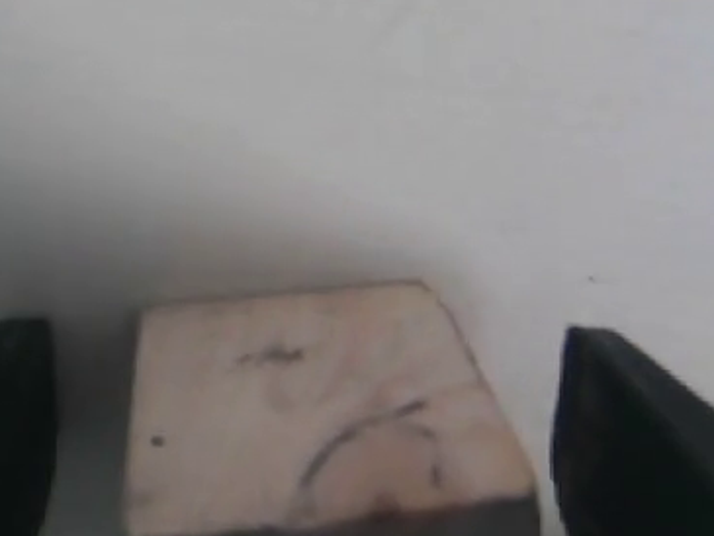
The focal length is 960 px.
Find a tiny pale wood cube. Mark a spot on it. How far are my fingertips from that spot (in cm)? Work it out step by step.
Where the fingertips would meet: pixel (320, 395), depth ≈ 12.0 cm
Tiny pale wood cube: pixel (331, 493), depth ≈ 9.0 cm
Forward = object depth - fingertip depth = 9.0 - 12.0 = -3.0 cm
Right of the fingertips ≈ 0.1 cm
Down from the fingertips ≈ 0.1 cm
Straight-line distance = sqrt(forward^2 + right^2 + down^2) = sqrt((-3.0)^2 + 0.1^2 + 0.1^2) = 3.0 cm
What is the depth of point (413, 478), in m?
0.09
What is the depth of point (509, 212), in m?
0.12
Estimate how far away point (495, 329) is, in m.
0.13
